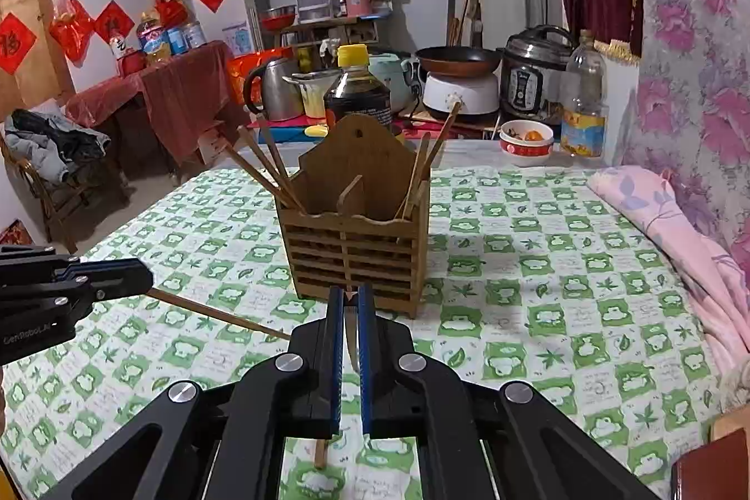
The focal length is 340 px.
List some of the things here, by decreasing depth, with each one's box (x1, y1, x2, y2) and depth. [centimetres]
1. stainless steel kettle: [243, 58, 304, 121]; 112.2 cm
2. brown frying pan: [416, 46, 502, 78]; 77.8 cm
3. black electric pressure cooker: [499, 25, 576, 126]; 74.1 cm
4. red white bowl: [499, 120, 553, 166]; 61.8 cm
5. clear plastic oil bottle: [561, 29, 608, 160]; 57.8 cm

